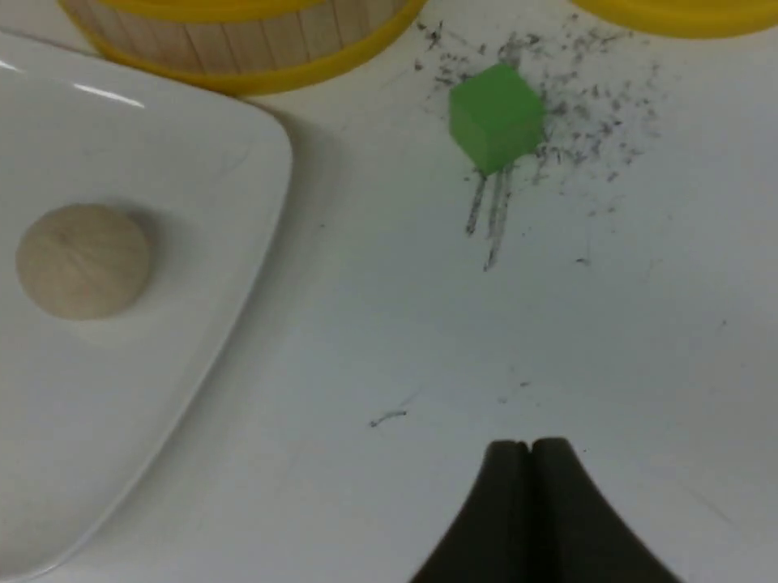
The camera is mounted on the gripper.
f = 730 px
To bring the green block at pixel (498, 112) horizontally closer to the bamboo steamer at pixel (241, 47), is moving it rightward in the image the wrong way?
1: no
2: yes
2: yes
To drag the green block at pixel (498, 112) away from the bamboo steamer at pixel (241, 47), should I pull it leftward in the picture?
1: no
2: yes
1: no
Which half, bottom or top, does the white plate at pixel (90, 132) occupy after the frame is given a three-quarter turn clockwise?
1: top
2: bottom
2: bottom
